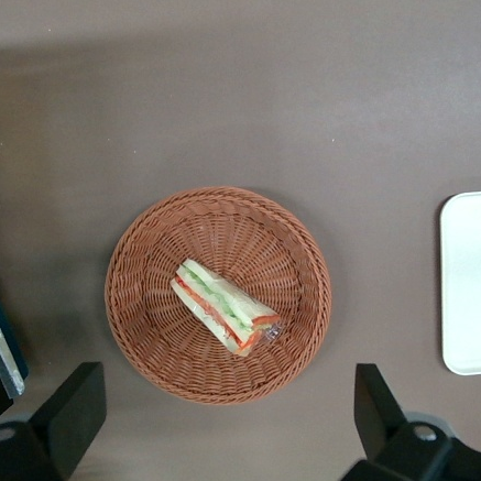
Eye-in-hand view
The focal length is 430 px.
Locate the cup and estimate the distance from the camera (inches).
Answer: I don't see any cup in this image.
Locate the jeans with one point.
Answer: I can't see the jeans here.
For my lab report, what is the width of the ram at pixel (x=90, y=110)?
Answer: I'd need a view that shows the ram, and this one doesn't.
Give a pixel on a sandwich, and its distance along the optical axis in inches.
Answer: (x=223, y=308), 20.0 in
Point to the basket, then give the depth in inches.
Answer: (x=137, y=326), 22.9 in
